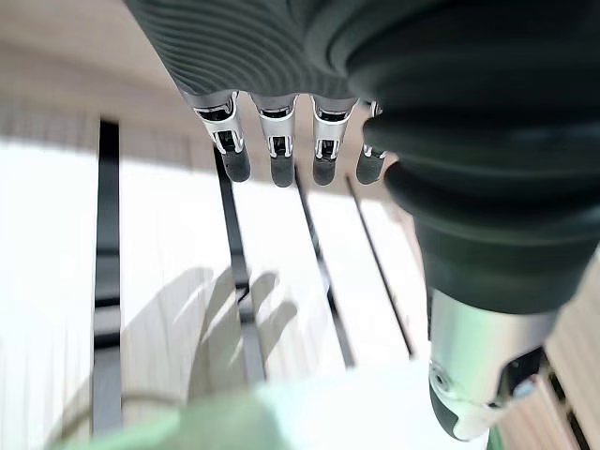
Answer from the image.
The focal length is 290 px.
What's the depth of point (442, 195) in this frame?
0.066 m, roughly.
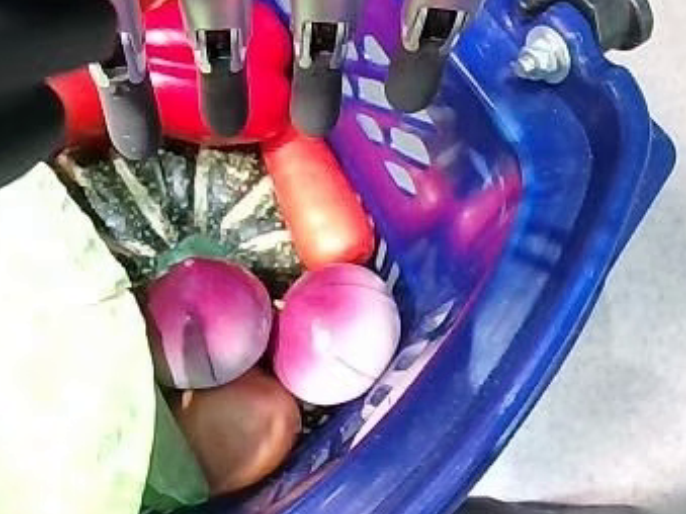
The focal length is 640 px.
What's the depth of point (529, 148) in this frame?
0.193 m, roughly.
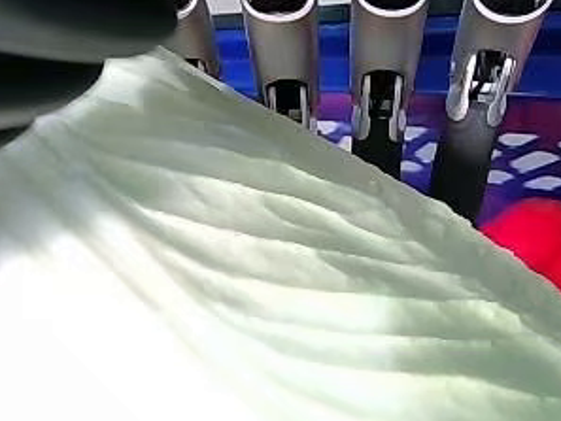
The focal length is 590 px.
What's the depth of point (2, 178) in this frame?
0.097 m, roughly.
